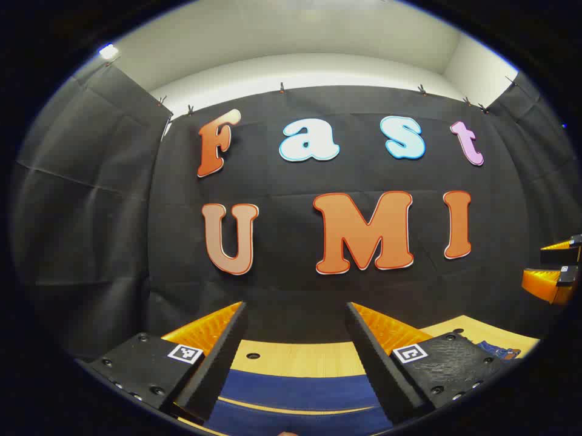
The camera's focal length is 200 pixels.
distance from camera to the spot at column 304, row 318 (centimeters): 72.1
the spot at column 347, row 360 depth estimate (centimeters): 57.0
lens-to-spot at column 327, row 243 distance (centimeters): 69.0
the spot at column 257, row 234 depth estimate (centimeters): 77.0
distant one of the spot at column 196, row 288, the spot at column 425, row 279: spot at column 196, row 288
the spot at column 253, row 279 depth (from camera) (centimeters): 76.7
